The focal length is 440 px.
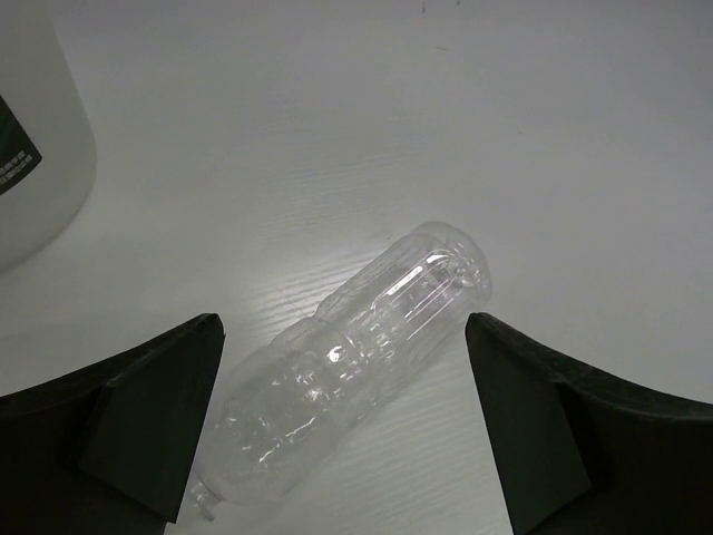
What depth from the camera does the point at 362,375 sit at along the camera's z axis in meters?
0.255

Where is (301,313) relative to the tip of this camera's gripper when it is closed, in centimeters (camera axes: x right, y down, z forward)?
(-3.0, 0.8, 11.8)

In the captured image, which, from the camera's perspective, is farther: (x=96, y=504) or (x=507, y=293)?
(x=507, y=293)

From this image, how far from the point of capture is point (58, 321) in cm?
23.5

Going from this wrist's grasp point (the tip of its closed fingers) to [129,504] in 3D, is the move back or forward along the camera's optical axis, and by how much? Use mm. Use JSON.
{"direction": "back", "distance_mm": 60}

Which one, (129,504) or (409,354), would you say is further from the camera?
(409,354)

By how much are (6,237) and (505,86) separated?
39.2 centimetres

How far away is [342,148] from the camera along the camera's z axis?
1.070ft

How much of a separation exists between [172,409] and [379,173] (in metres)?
0.249

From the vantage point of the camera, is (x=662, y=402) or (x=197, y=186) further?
(x=197, y=186)

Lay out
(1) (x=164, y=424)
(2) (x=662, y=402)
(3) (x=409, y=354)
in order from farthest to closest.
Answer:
1. (3) (x=409, y=354)
2. (1) (x=164, y=424)
3. (2) (x=662, y=402)

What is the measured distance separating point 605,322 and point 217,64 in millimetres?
350

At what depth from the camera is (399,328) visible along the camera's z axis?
0.885 ft

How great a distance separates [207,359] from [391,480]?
0.502 ft

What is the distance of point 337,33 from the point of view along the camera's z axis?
1.234 feet

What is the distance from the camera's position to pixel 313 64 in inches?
13.98

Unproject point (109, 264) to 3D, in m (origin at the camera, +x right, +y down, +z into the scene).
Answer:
(-0.146, -0.005, 0.253)

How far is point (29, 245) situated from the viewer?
237 millimetres

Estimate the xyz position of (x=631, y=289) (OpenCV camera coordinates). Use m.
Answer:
(0.210, 0.012, 0.335)

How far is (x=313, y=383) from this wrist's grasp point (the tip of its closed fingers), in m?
0.106

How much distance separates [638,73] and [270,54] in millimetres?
384

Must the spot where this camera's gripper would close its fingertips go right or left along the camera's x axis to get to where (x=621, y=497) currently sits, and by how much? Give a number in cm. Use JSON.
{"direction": "right", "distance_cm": 4.5}

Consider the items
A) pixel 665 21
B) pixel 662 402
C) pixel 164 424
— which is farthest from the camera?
pixel 665 21

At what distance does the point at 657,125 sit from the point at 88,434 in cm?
52.1

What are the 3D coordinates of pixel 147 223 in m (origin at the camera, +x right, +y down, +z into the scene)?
(-0.131, -0.031, 0.268)

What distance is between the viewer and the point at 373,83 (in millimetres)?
361

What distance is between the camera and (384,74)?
1.209 feet
